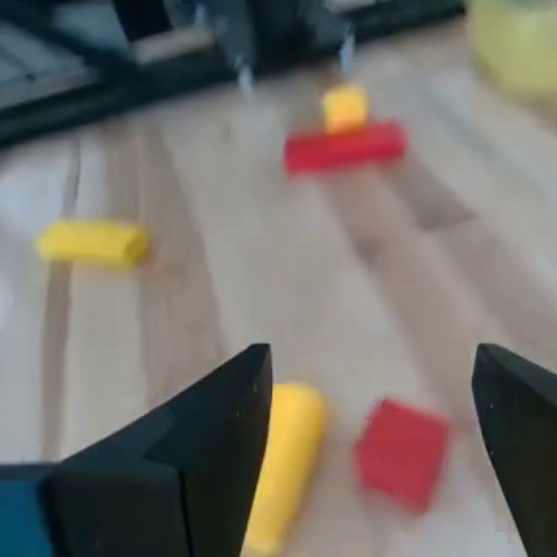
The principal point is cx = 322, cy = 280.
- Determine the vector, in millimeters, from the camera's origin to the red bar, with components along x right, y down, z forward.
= [13, -98, 369]
